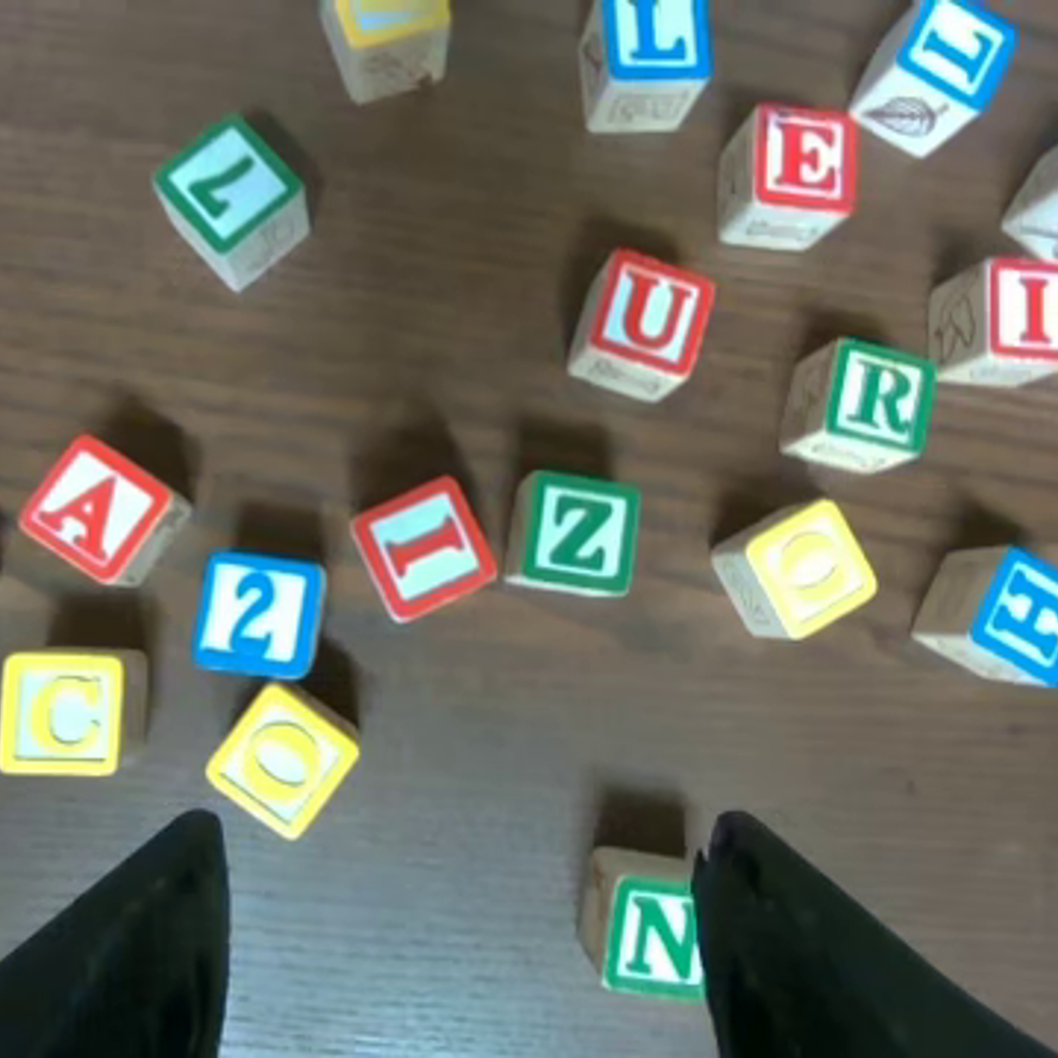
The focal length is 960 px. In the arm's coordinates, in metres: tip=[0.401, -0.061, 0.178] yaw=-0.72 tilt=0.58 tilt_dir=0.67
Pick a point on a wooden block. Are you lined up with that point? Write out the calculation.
Wooden block: pixel (283, 762)
Going straight down, the gripper lands at: (377, 715)
Gap right in the image ≈ -0.025 m
Gap up in the image ≈ -0.010 m
Image right, in the arm's axes = (cos(yaw), sin(yaw)) = (cos(-0.72), sin(-0.72)) = (0.752, -0.659)
Image up, in the arm's axes = (-sin(yaw), cos(yaw)) = (0.659, 0.752)
Move = gap right × image right + gap up × image up = -0.025 × (0.752, -0.659) + (-0.010) × (0.659, 0.752) = (-0.025, 0.009) m
Goal = tip + move = (0.401, -0.061) + (-0.025, 0.009) = (0.376, -0.052) m
Distance to move = √((-0.025)² + 0.009²) = 0.027 m
Lined up (within 0.02 m)? 0.027 ≥ 0.02, so no
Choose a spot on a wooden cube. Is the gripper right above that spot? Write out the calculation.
Wooden cube: pixel (786, 171)
Going straight down, the gripper lands at: (377, 715)
Gap right in the image ≈ 0.111 m
Gap up in the image ≈ 0.156 m
Image right, in the arm's axes = (cos(yaw), sin(yaw)) = (cos(-0.72), sin(-0.72)) = (0.752, -0.659)
Image up, in the arm's axes = (-sin(yaw), cos(yaw)) = (0.659, 0.752)
Move = gap right × image right + gap up × image up = 0.111 × (0.752, -0.659) + 0.156 × (0.659, 0.752) = (0.186, 0.044) m
Goal = tip + move = (0.401, -0.061) + (0.186, 0.044) = (0.587, -0.017) m
Distance to move = √(0.186² + 0.044²) = 0.191 m
Lined up (within 0.02 m)? 0.191 ≥ 0.02, so no
